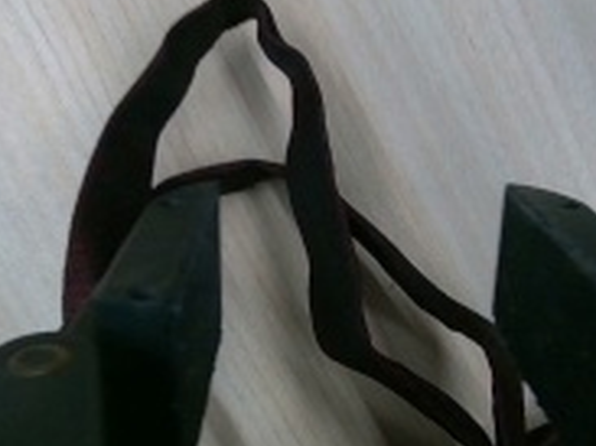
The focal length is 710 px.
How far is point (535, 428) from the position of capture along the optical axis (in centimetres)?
14.2

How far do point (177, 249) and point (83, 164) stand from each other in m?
0.064

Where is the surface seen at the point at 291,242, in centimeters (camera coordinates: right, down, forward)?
(-0.1, 0.4, 14.0)

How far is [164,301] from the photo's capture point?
0.071 metres

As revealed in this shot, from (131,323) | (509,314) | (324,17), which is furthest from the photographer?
(324,17)

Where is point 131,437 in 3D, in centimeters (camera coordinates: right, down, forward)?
(-1.7, 2.2, 7.4)

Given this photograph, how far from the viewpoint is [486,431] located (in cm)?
14.6

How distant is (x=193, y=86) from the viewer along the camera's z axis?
136mm

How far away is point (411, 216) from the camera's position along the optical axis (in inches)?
5.55

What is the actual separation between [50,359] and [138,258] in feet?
0.050

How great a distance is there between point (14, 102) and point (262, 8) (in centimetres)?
5.1

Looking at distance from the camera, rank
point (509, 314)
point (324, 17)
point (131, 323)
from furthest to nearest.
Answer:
point (324, 17) > point (509, 314) > point (131, 323)

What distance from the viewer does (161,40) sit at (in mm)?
135

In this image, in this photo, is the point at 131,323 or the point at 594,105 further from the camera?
the point at 594,105

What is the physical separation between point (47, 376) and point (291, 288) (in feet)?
0.258

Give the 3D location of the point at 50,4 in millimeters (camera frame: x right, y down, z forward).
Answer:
(-47, -42, 134)

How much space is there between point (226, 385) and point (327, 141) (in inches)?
2.06

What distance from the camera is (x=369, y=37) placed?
5.39 inches

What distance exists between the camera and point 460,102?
0.139 metres

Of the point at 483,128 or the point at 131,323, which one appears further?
the point at 483,128

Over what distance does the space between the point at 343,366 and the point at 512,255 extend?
0.057 m

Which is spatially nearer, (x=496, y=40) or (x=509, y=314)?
(x=509, y=314)

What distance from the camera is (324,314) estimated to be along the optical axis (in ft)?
0.458
